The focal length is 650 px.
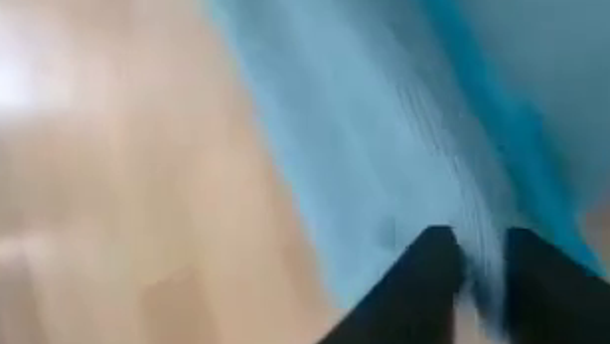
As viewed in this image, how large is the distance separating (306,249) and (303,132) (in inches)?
1.44

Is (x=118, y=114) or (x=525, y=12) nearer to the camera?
(x=525, y=12)

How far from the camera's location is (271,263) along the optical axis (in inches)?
7.92

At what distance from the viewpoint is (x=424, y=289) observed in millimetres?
78

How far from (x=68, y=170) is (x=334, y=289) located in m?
0.17

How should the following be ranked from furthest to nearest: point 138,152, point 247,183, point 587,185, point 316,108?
point 138,152 → point 247,183 → point 316,108 → point 587,185

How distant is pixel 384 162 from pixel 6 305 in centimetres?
28.6

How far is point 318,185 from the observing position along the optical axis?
6.66 inches

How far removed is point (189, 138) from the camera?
9.03 inches

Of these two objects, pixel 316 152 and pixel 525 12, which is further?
pixel 316 152

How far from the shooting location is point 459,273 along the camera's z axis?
0.288 feet

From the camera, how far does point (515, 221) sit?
12.0 cm

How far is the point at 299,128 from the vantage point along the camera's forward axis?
0.566 ft

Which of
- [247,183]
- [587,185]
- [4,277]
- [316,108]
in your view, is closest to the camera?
[587,185]

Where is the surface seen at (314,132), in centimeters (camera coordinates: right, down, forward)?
(0.3, -1.0, 16.9)

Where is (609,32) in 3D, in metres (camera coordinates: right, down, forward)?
(0.058, -0.027, 0.114)

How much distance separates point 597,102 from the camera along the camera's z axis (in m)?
0.12

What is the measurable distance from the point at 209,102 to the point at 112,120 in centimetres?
6.6

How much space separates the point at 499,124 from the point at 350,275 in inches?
2.30

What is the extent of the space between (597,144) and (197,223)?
0.15 metres

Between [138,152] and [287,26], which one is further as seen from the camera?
[138,152]

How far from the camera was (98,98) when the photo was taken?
27.7 centimetres

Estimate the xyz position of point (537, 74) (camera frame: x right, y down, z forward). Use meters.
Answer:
(0.048, -0.020, 0.126)
